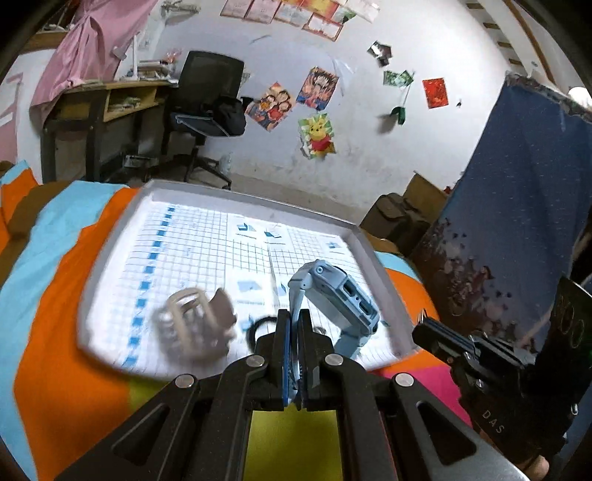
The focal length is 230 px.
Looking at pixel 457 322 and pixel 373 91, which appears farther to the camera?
pixel 373 91

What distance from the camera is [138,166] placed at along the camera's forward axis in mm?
1390

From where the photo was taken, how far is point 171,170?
1513 mm

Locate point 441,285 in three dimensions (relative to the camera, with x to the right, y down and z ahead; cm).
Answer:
(71.5, 13.4, 92.5)

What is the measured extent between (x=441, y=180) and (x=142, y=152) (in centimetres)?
322.7

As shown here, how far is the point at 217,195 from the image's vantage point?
30.8 cm

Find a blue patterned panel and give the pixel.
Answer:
(518,221)

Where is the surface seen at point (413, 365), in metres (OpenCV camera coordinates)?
(0.177, 0.158, 0.272)

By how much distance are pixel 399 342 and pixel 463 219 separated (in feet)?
3.101

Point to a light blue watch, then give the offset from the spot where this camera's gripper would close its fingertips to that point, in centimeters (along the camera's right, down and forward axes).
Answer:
[342,296], offset (2.5, -1.5, -2.0)

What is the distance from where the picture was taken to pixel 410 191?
139.4cm

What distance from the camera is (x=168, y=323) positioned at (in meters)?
0.178

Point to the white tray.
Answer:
(110, 255)

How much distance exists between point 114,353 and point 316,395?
0.575ft

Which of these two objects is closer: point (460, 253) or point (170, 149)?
point (460, 253)

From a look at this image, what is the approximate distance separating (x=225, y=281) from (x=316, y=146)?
192.5 cm

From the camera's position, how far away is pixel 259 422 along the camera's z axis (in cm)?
16.4

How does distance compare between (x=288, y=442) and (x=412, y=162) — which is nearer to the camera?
(x=288, y=442)

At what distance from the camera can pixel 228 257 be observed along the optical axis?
26.0 cm

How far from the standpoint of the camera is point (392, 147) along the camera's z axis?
1.920 metres
